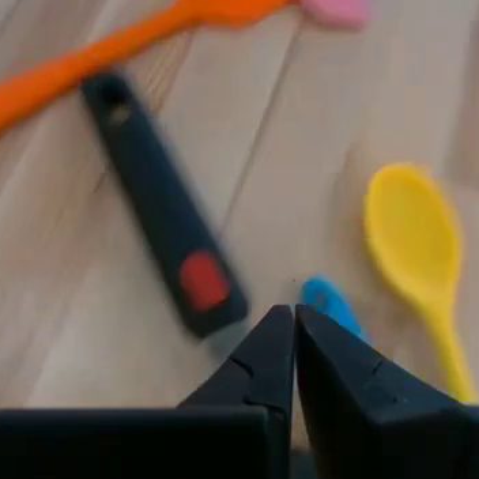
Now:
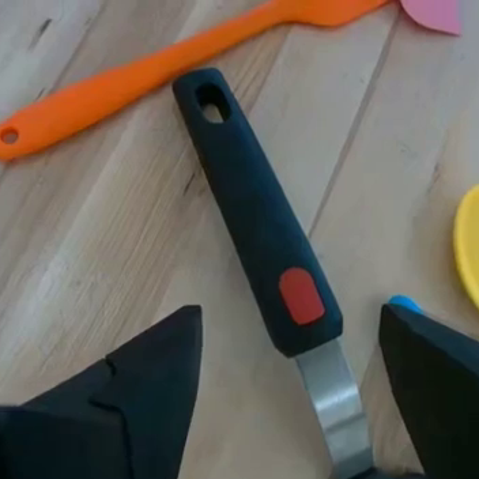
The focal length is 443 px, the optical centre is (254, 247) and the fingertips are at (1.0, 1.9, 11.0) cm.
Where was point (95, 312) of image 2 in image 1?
[10, 309]
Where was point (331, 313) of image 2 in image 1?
[235, 295]
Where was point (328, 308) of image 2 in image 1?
[232, 291]
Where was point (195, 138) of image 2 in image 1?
[105, 136]
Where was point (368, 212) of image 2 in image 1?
[282, 198]
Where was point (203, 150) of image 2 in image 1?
[111, 148]
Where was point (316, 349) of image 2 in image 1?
[226, 328]
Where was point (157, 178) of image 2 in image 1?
[69, 177]
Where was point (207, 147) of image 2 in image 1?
[113, 143]
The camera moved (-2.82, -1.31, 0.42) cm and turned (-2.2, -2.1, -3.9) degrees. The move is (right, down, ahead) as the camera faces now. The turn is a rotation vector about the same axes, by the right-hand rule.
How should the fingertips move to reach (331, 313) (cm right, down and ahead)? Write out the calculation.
Match in image 1: (235, 295)
Lens distortion: small
Corrected for the turn = (235, 295) rotated by (2.2, 2.1, 3.9) degrees = (249, 277)
Parallax in x = 249 - 331 = -82 px
Pixels from centre = 249 - 254 = -5 px
Depth = (focal length * move right - pixels from centre * move ahead) / parallax = (443 * (-2.82) - (-5) * 0.42) / (-82) = (-1249.26 - (-2.1)) / (-82) = -1247.16 / (-82) = 15.2 cm
Right of the camera = (x - centre x) * depth / focal length = (331 - 254) * 15.2 / 443 = 2.6 cm
Down from the camera = (y - centre y) * depth / focal length = (313 - 247) * 15.2 / 443 = 2.3 cm
From the fingertips = (right, down, depth) - fingertips = (2.6, 2.3, 15.2) - (1.0, 1.9, 11.0) = (1.6, 0.4, 4.2) cm
Between the fingers? no
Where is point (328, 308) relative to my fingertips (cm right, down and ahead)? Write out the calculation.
Match in image 1: (232, 291)
Lens distortion: small
Corrected for the turn = (232, 291) rotated by (2.2, 2.1, 3.9) degrees = (246, 273)
Parallax in x = 246 - 328 = -82 px
Pixels from centre = 246 - 254 = -8 px
Depth = (focal length * move right - pixels from centre * move ahead) / parallax = (443 * (-2.82) - (-8) * 0.42) / (-82) = (-1249.26 - (-3.36)) / (-82) = -1245.9 / (-82) = 15.2 cm
Right of the camera = (x - centre x) * depth / focal length = (328 - 254) * 15.2 / 443 = 2.5 cm
Down from the camera = (y - centre y) * depth / focal length = (308 - 247) * 15.2 / 443 = 2.1 cm
From the fingertips = (right, down, depth) - fingertips = (2.5, 2.1, 15.2) - (1.0, 1.9, 11.0) = (1.5, 0.2, 4.2) cm
Between the fingers? no
